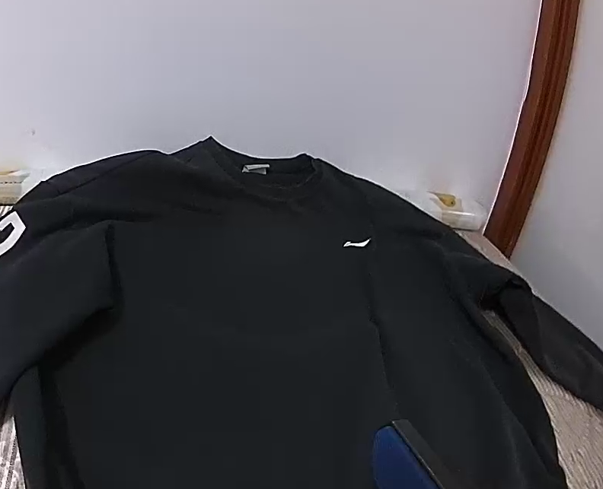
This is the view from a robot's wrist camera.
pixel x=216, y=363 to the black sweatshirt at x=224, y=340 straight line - 3.3 centimetres.
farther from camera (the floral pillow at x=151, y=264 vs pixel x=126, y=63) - Can't see any floral pillow.
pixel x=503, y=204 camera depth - 93.0 centimetres.
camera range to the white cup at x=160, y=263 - No white cup in this image.
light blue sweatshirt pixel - Light blue sweatshirt not found.
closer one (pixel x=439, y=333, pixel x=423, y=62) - Pixel x=439, y=333.
